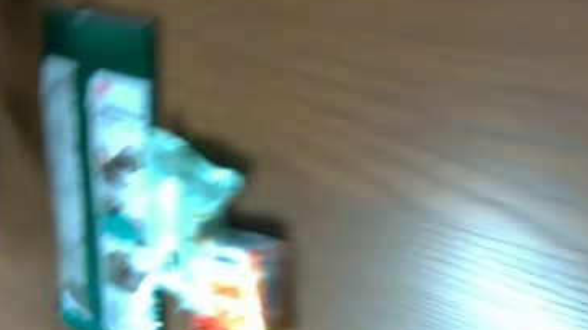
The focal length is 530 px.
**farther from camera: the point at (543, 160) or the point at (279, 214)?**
point at (279, 214)

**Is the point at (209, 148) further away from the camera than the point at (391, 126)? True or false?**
True

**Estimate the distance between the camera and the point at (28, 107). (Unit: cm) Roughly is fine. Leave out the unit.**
52

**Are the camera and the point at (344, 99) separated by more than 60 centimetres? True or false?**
False

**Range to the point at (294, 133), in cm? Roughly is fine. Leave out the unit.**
33

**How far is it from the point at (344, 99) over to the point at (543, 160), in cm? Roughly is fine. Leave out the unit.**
12

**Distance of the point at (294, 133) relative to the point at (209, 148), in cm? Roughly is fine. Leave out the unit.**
8

